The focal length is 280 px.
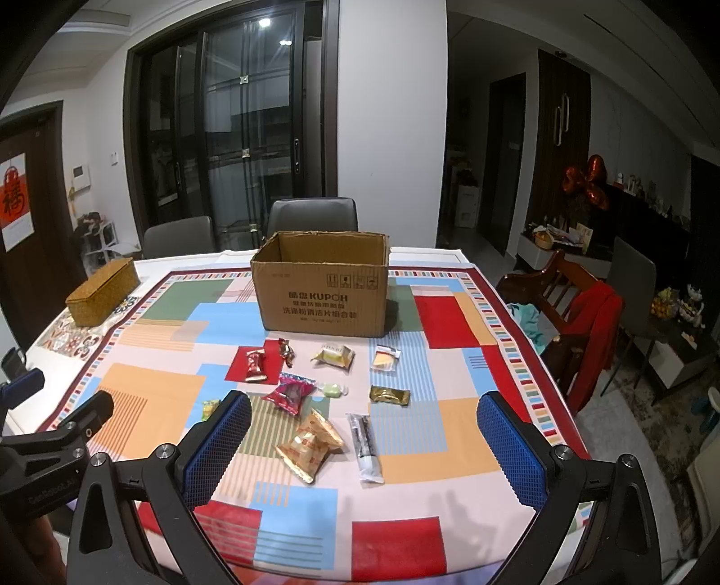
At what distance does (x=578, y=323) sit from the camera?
62.3cm

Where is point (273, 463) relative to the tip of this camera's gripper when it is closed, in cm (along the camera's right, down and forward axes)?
(-11.6, 15.8, 17.1)

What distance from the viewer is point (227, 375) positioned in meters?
0.42

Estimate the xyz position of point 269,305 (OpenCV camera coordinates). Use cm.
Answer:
(-17.2, -0.9, 48.5)

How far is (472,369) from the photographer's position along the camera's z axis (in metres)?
0.44

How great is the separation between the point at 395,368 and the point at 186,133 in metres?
2.00

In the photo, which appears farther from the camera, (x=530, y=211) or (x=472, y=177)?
(x=472, y=177)

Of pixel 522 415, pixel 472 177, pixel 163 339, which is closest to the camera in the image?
pixel 522 415

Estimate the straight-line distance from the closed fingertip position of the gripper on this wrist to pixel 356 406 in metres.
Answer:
0.28

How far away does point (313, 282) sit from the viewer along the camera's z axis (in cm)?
44.9

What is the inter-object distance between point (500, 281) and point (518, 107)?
2636 mm

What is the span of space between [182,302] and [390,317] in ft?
1.73

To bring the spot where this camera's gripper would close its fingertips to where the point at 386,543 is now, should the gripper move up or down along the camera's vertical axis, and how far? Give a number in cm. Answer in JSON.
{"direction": "down", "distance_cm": 21.4}

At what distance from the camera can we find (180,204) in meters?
1.58

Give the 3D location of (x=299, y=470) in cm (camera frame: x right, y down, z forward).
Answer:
(-7.7, 19.0, 28.3)

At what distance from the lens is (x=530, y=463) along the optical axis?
64 mm

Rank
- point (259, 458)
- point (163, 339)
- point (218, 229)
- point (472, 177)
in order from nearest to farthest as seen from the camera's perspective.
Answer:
point (259, 458)
point (163, 339)
point (218, 229)
point (472, 177)

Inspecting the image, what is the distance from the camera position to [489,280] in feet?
7.54

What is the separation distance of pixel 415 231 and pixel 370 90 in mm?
878

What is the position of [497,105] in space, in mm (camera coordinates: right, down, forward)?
(1615, -2483, 2401)

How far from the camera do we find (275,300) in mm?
478

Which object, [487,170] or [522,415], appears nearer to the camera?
[522,415]

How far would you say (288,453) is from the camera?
295 millimetres

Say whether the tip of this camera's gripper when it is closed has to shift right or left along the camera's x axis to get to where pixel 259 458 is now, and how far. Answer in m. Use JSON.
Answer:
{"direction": "left", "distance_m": 0.137}

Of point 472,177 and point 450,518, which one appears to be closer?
point 450,518

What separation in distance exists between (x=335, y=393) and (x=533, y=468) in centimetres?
35.3

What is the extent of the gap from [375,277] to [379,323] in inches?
3.66
